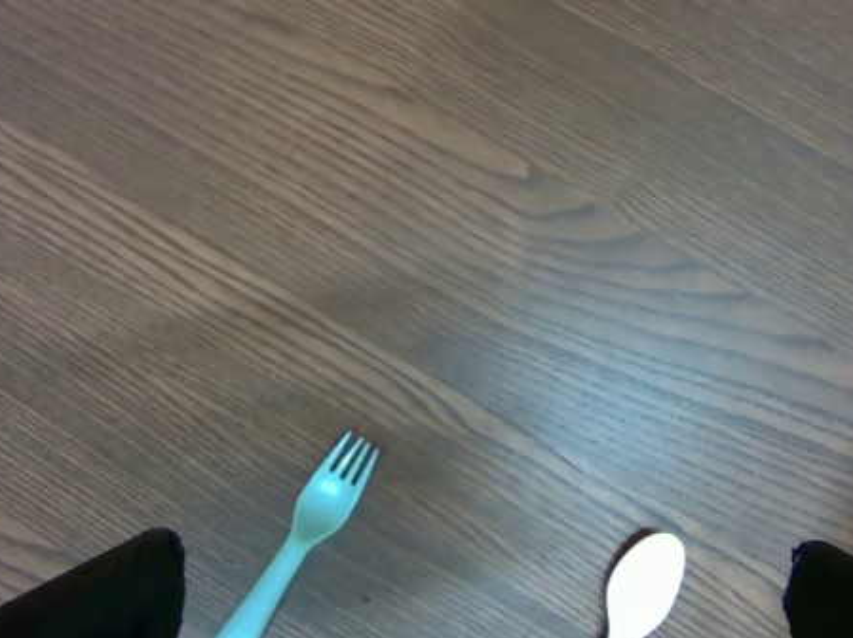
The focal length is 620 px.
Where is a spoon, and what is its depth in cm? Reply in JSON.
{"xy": [635, 593], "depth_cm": 30.4}
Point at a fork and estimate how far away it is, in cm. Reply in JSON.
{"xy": [308, 532], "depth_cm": 29.6}
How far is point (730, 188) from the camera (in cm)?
33.2
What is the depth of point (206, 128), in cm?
31.9
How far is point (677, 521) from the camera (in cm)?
31.3
